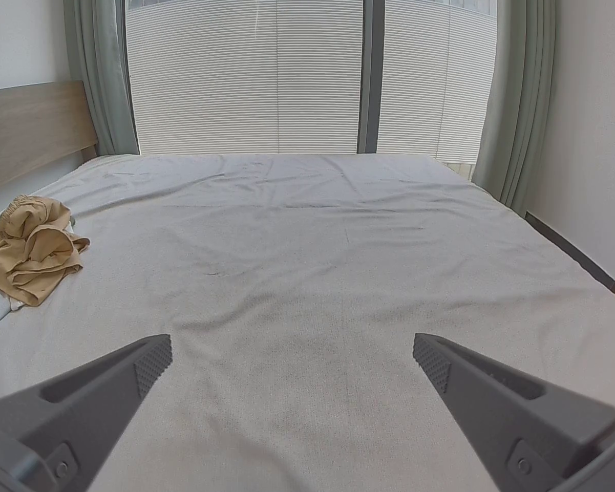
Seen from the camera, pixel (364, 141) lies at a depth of 137cm.
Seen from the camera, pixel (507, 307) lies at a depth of 42cm.
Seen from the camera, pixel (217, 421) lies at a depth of 28cm.
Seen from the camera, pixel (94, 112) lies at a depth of 111cm.
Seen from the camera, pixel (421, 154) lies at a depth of 142cm.
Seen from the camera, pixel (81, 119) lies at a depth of 106cm.
